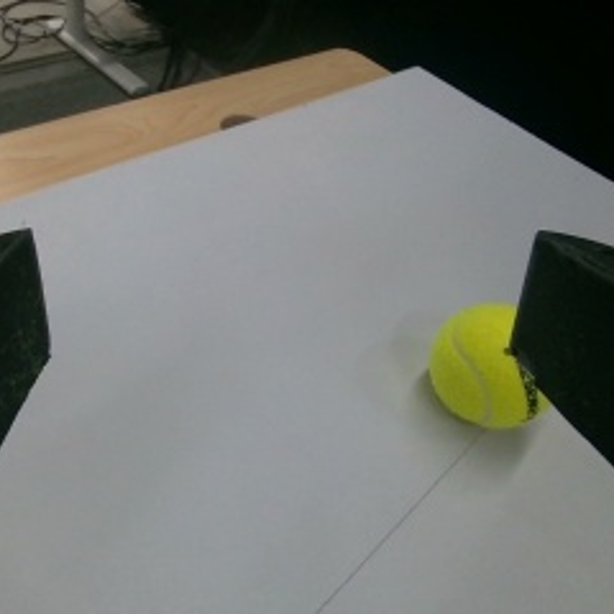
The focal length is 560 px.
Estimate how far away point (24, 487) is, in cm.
24.3
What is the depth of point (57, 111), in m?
1.676
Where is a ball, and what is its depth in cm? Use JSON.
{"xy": [482, 367], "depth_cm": 27.2}
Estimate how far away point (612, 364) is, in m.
0.078
